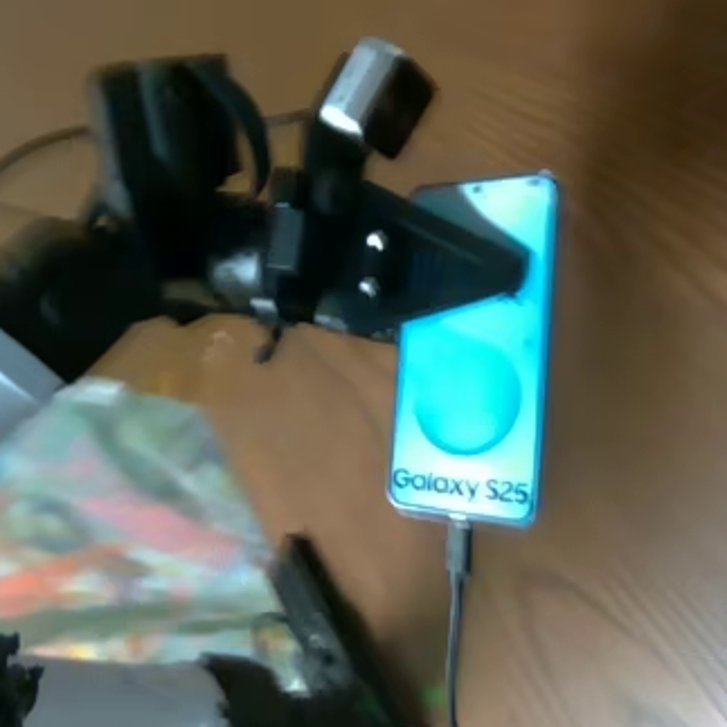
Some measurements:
Query: In gripper-forward terms, how far away is the phone at (x=464, y=469) from the tips?
Result: 192 mm.
Query: Is the phone at (x=464, y=469) located at the right of the gripper, in this picture?
Result: Yes.
